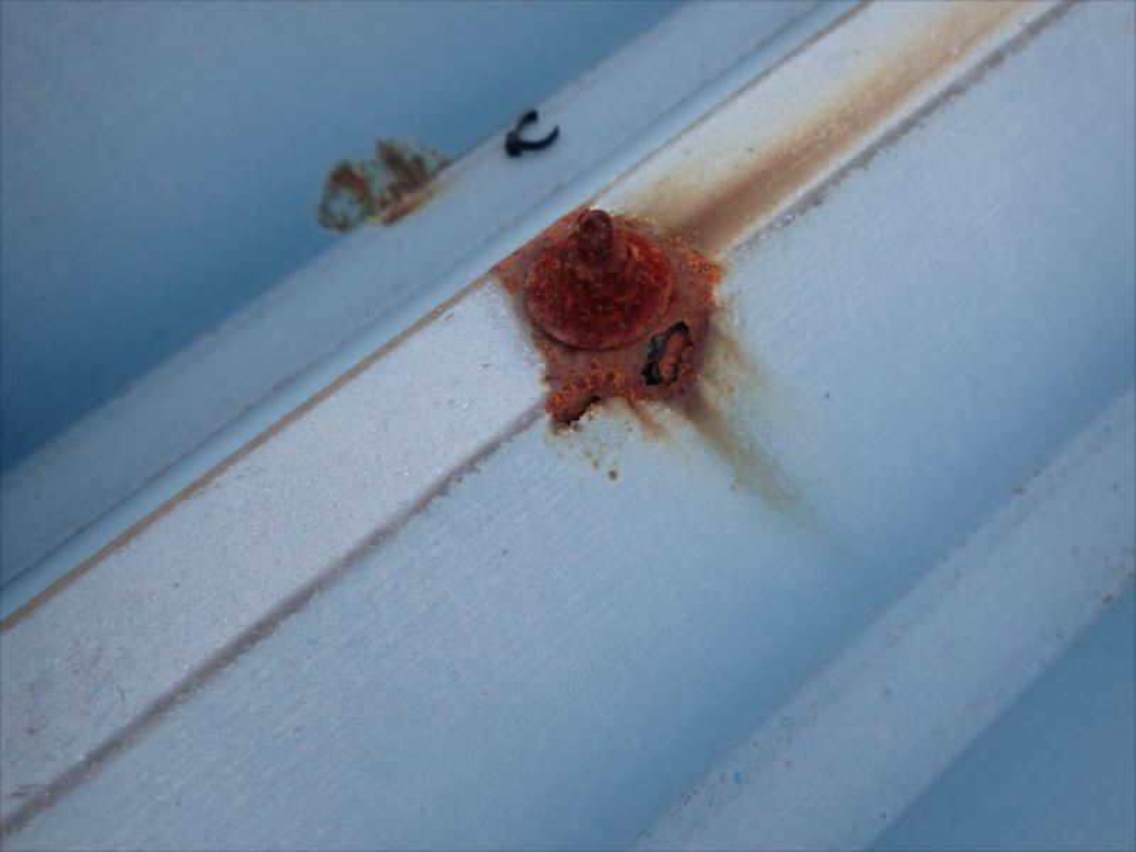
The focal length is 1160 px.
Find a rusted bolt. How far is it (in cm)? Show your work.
Location: (598, 284)
Opposite edges: (526, 301), (670, 270)
Apparent size = √((670 - 526)² + (301 - 270)²) = 147 px
Physical size ≈ 2.5 cm
Depth = focal length × physical size / apparent size = 1160 × 2.5 / 147 = 19.7 cm
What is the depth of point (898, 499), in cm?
21.0
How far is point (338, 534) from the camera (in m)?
0.187
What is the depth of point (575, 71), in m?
0.280
